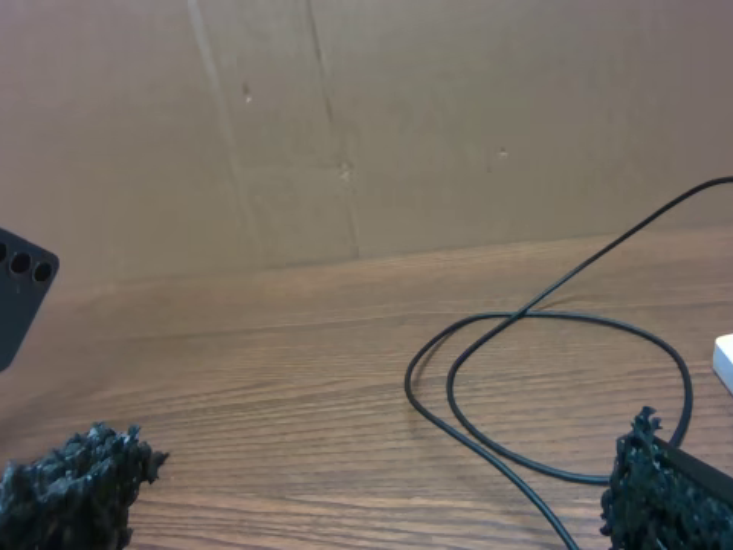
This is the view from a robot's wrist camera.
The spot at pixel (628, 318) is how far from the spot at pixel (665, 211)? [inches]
8.0
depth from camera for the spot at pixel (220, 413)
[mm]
419
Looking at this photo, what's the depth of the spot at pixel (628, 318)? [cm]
42.5
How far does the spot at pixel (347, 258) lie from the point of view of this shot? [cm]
66.6
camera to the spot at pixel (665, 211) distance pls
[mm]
554
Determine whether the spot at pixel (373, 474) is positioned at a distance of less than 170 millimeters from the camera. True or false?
false
